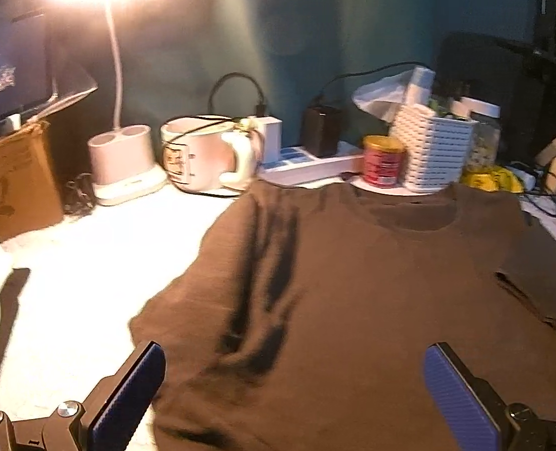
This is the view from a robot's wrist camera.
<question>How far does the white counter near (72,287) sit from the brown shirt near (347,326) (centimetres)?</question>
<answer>approximately 23.7 cm</answer>
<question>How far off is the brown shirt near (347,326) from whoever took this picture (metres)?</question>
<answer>approximately 0.212 m</answer>
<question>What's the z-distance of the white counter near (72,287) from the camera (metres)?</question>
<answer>approximately 0.228 m</answer>
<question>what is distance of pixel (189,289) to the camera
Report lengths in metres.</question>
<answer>approximately 0.204 m</answer>
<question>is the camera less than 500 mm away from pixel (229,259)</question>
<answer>yes</answer>
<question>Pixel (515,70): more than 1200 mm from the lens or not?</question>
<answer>no</answer>
